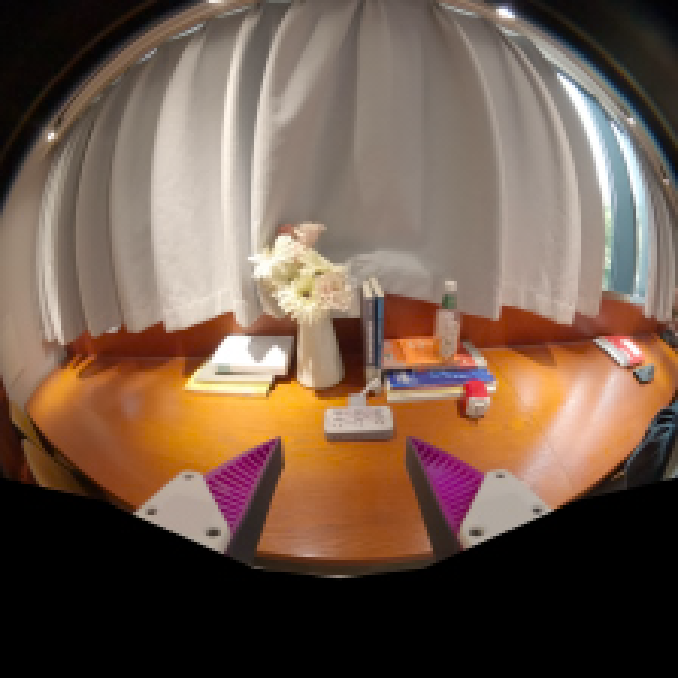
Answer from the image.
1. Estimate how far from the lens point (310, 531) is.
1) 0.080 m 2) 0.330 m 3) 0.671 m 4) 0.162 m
2
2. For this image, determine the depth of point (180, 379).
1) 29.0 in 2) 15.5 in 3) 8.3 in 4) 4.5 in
1
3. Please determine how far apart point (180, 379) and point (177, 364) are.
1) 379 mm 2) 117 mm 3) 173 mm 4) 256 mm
2
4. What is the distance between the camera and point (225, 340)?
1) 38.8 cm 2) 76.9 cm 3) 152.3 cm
2
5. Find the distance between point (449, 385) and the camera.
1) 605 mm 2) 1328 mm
1
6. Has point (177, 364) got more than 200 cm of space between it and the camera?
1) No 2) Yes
1
